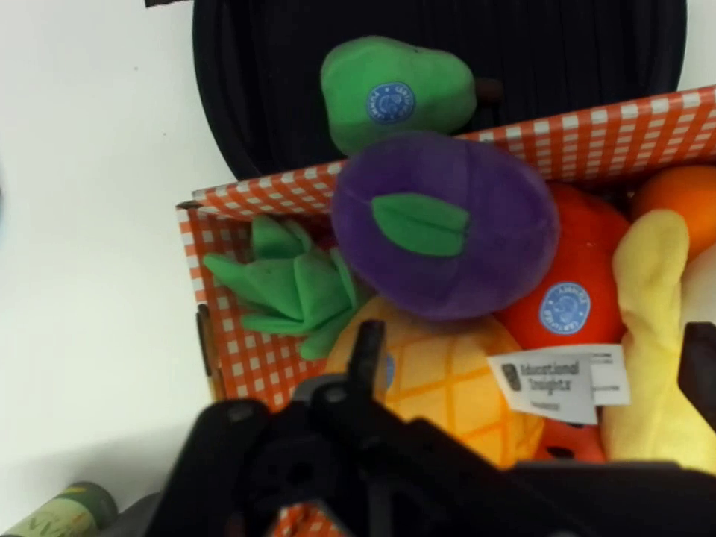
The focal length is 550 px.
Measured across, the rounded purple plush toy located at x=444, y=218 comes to 79 millimetres.
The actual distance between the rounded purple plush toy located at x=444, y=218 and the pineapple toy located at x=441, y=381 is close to 62 millimetres.
